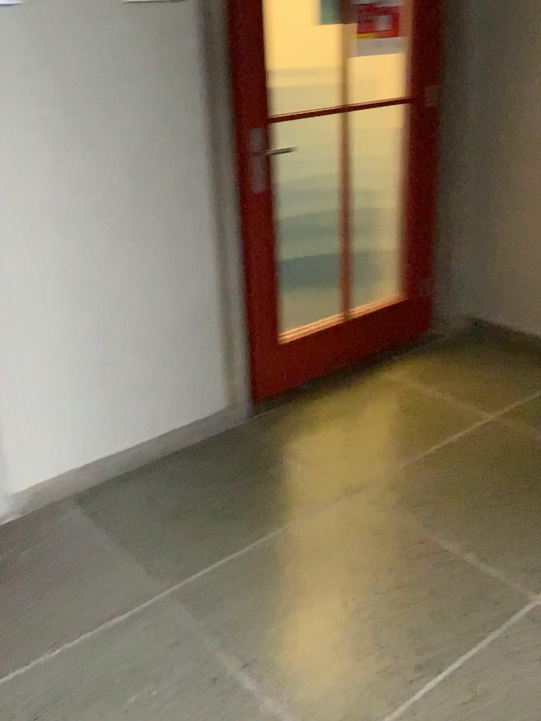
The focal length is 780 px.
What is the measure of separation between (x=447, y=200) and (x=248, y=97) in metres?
1.24

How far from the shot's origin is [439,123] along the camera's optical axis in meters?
3.37

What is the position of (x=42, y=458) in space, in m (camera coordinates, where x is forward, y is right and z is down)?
(2.55, -0.73, 0.31)

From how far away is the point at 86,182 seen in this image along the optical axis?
2.36 meters

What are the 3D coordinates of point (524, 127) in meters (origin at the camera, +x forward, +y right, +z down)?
(3.27, 1.09, -1.00)

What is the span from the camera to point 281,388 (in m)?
3.19

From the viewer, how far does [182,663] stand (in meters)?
1.91

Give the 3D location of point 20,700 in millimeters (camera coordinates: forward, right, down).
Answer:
(1836, -565, 769)

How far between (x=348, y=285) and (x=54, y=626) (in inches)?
72.9

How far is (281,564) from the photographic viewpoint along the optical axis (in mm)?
2233

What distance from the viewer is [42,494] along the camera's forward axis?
256 cm

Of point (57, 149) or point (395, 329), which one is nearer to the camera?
point (57, 149)

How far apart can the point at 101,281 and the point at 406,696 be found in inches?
58.6

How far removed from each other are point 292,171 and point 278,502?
1.24 meters

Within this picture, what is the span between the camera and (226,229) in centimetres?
272

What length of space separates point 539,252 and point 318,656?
2169 millimetres

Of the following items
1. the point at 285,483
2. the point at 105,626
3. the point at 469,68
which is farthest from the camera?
the point at 469,68

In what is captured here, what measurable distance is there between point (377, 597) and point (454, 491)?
573 millimetres

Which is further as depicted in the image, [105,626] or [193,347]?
[193,347]

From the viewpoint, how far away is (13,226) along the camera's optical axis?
2259mm

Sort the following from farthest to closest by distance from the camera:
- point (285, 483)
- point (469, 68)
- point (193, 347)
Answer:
point (469, 68) → point (193, 347) → point (285, 483)

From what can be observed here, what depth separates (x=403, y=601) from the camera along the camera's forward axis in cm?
207

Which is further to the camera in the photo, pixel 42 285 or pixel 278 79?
pixel 278 79
